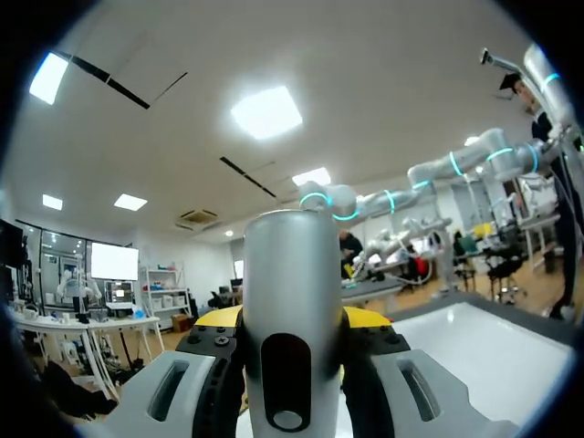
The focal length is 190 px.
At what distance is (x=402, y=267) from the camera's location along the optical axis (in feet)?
13.985

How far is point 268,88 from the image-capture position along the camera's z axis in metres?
1.515

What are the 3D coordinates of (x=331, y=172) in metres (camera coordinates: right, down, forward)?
(0.634, -0.954, 3.375)

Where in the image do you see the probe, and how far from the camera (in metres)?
(290,302), 0.074 metres

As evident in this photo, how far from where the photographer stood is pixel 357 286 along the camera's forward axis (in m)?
1.910

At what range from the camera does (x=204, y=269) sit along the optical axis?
195.69 inches

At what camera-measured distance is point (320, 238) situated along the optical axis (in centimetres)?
8.3

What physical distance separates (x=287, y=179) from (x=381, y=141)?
68.09 inches

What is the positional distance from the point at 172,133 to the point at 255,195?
215.9 centimetres

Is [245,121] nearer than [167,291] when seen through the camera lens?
Yes

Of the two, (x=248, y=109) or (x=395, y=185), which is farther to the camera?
(x=395, y=185)

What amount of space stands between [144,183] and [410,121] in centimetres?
412.7

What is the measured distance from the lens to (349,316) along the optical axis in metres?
0.088

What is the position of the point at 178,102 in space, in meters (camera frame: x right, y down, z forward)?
(-1.157, -1.205, 1.342)

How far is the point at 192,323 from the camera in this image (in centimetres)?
368.6

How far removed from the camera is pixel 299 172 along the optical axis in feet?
10.472

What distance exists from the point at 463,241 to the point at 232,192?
3830 mm

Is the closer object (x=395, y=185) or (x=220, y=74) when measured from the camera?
(x=220, y=74)
